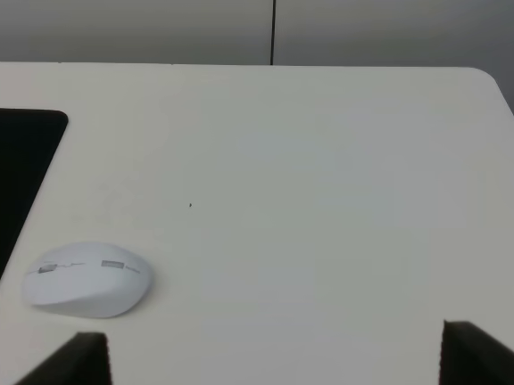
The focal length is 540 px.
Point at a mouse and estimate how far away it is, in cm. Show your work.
Pixel: (87, 280)
Opposite edges: (29, 271), (150, 288)
Size in pixels = √((150 − 29)² + (288 − 271)²) = 122 px
True size ≈ 8.9 cm
Distance from the camera = focal length × true size ÷ size in pixels = 540 × 8.9 ÷ 122 = 39.4 cm
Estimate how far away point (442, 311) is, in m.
0.419
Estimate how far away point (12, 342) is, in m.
0.400
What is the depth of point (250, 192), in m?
0.511
